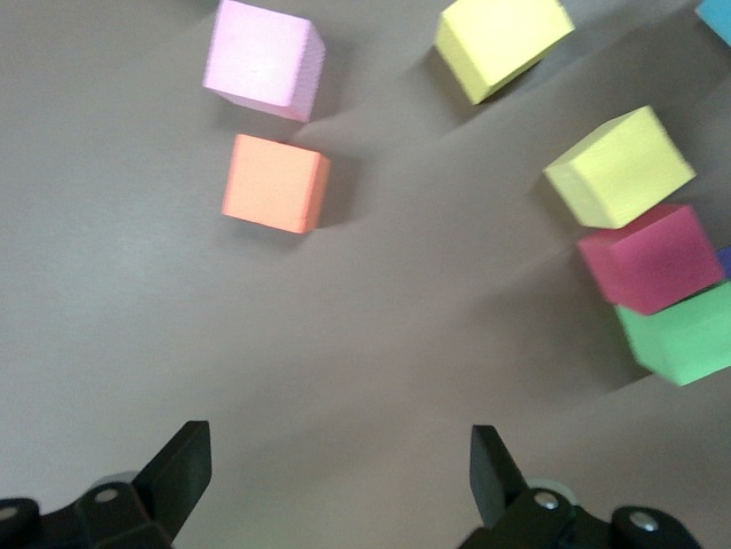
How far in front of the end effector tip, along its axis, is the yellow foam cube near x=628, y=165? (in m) Approx. 0.146 m
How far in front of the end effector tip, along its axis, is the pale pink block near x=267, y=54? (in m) Approx. 0.160 m
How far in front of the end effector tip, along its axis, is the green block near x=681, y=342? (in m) Approx. 0.156 m
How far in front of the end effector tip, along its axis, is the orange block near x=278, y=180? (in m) Approx. 0.167 m
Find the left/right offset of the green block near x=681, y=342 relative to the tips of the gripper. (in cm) Right by 23.7 cm
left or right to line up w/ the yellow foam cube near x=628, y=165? Right
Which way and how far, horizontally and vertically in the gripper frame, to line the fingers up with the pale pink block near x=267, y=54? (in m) Left by 0.060 m, up by 0.205 m
